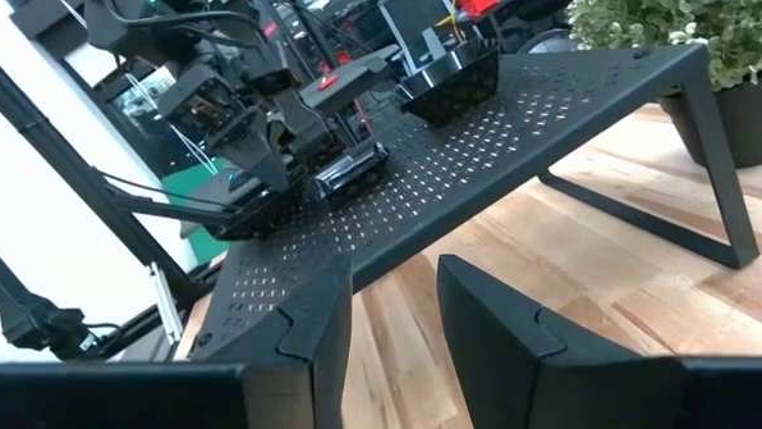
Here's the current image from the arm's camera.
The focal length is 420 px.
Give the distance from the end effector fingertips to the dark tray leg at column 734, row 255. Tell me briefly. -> roughly 0.275 meters
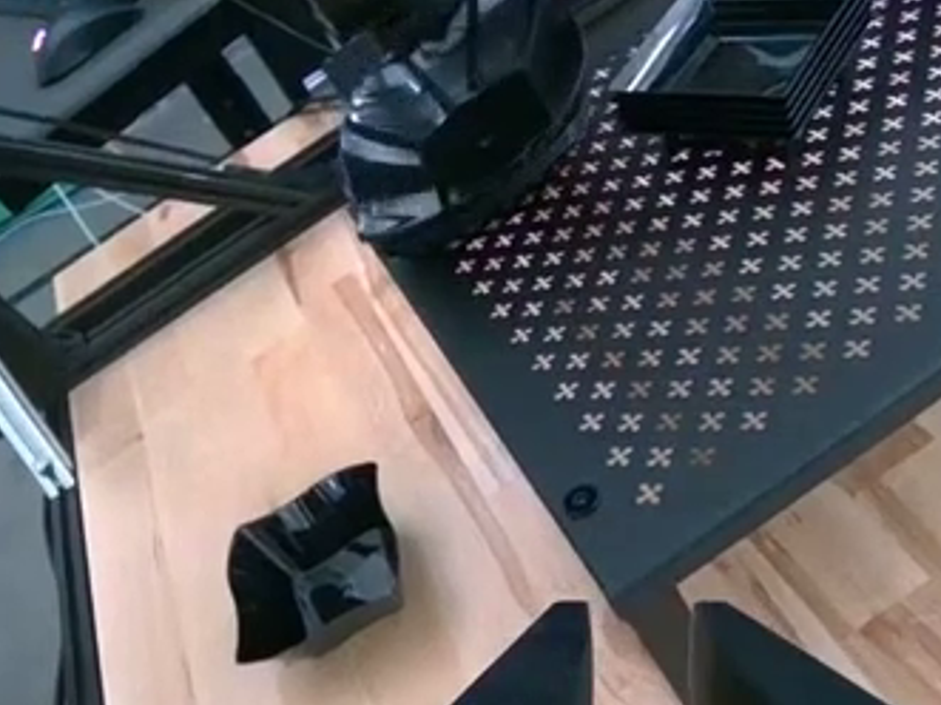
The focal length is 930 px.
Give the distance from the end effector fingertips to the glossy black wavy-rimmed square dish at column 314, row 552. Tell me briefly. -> roughly 0.365 meters
